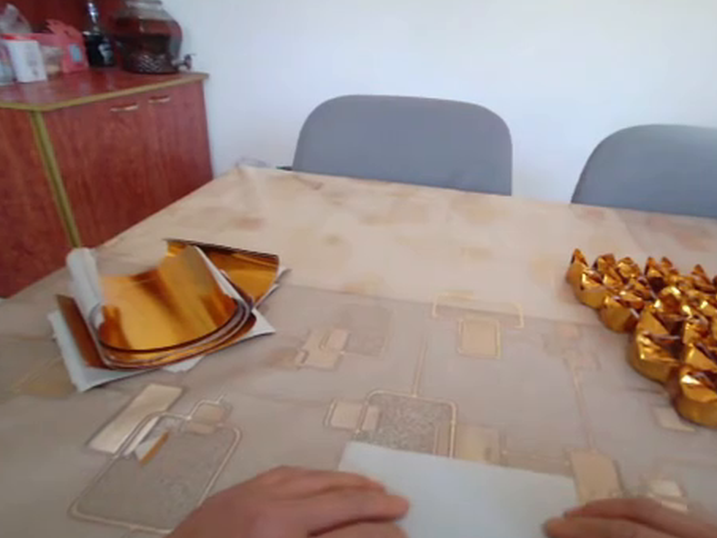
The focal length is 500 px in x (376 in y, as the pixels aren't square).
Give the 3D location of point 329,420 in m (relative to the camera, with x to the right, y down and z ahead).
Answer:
(-0.019, 0.137, 0.368)

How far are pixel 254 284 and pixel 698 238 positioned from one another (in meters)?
0.63

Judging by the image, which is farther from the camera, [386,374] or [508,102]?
[508,102]

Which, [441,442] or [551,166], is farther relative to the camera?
[551,166]

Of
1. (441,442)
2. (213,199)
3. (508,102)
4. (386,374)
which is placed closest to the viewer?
(441,442)

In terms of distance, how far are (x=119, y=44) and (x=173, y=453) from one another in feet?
6.08

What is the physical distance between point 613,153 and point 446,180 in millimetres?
296

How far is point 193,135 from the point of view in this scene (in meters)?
1.84

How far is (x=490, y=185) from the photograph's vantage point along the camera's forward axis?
0.90 metres

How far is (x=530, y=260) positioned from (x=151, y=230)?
1.543 ft

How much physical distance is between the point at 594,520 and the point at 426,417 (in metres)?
0.13

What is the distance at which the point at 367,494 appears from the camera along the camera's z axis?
0.29 m

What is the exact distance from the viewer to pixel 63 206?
130.2 centimetres

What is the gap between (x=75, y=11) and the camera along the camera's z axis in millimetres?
1588

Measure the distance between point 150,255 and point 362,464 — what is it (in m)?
0.40

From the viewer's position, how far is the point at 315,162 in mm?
875

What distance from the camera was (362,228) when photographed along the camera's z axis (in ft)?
2.14

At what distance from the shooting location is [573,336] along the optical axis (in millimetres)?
469

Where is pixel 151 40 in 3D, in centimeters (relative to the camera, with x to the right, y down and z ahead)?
(-67.2, -99.2, 156.9)

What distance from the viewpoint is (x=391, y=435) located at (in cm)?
35.7

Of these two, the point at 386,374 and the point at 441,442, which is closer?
the point at 441,442

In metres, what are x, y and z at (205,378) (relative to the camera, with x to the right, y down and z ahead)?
(-0.113, 0.105, 0.400)

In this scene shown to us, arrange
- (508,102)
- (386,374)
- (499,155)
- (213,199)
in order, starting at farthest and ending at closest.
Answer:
(508,102) > (499,155) > (213,199) > (386,374)
